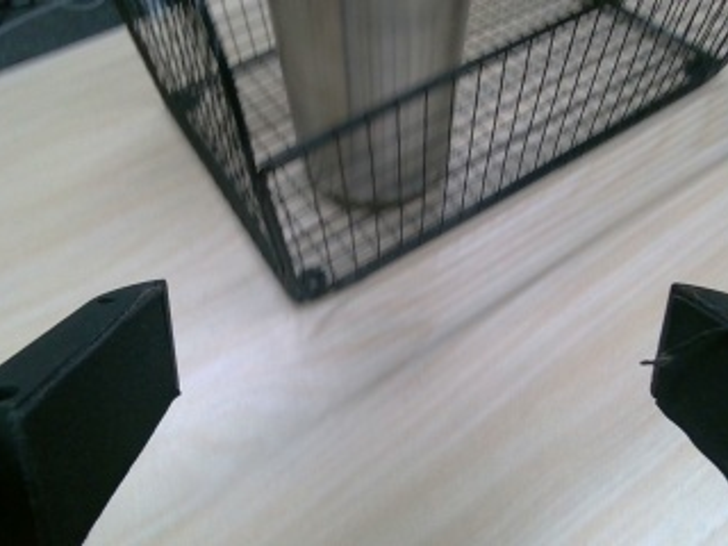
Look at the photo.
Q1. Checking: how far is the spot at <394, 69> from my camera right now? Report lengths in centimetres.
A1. 20.3 centimetres.

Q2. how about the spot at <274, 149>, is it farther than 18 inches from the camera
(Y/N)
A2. N.

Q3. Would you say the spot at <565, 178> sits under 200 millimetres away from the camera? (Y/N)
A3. N.

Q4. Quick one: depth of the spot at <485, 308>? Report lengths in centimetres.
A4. 24.4 centimetres.

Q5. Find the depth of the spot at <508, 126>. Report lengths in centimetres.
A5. 30.8 centimetres.

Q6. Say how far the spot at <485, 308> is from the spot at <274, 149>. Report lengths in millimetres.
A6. 165 millimetres.

